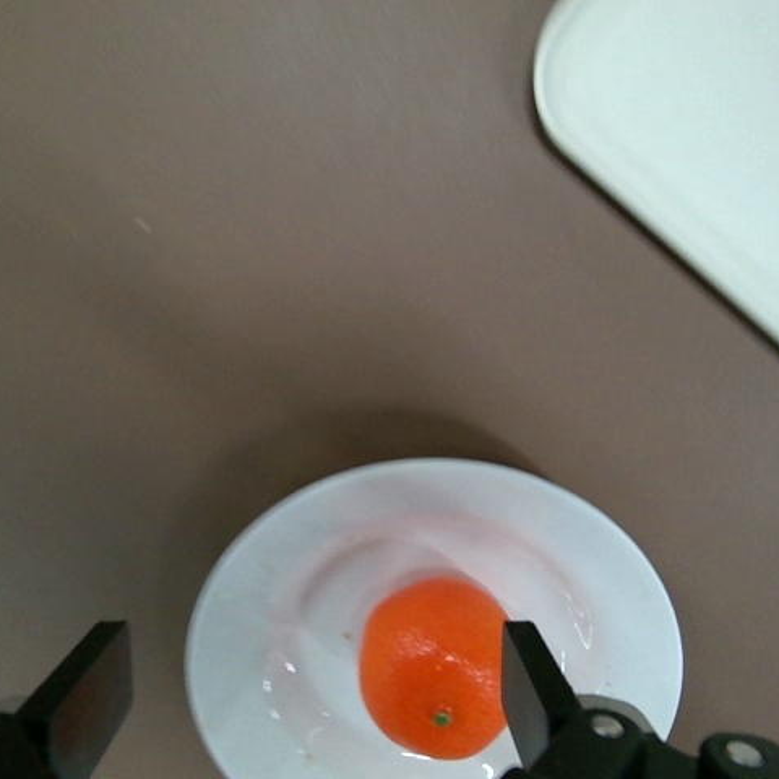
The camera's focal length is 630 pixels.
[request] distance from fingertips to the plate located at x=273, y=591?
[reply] 138 mm
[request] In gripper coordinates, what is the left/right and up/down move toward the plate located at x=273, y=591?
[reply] 30 mm left / 41 mm down
